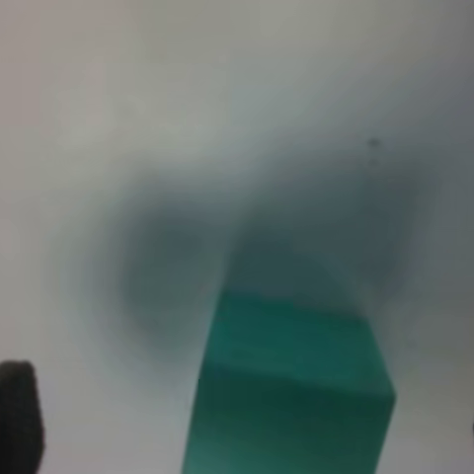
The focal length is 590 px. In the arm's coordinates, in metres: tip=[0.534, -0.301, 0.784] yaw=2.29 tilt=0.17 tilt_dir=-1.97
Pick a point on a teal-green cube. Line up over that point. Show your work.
Teal-green cube: pixel (290, 396)
Spot straight below the gripper: (251, 393)
Offset right in the picture: about 0.008 m
Offset up in the picture: about 0.002 m
Picture right, in the arm's axes = (cos(yaw), sin(yaw)) = (cos(2.29), sin(2.29)) = (-0.659, 0.752)
Picture up, in the arm's axes = (-sin(yaw), cos(yaw)) = (-0.752, -0.659)
Move = offset right * picture right + offset up * picture up = 0.008 * (-0.659, 0.752) + 0.002 * (-0.752, -0.659) = (-0.007, 0.005) m
New position = tip + move = (0.534, -0.301) + (-0.007, 0.005) = (0.527, -0.296) m
Length of the move = sqrt((-0.007)^2 + 0.005^2) = 0.009 m
Lined up already (within 0.02 m)? 0.009 < 0.02, so yes
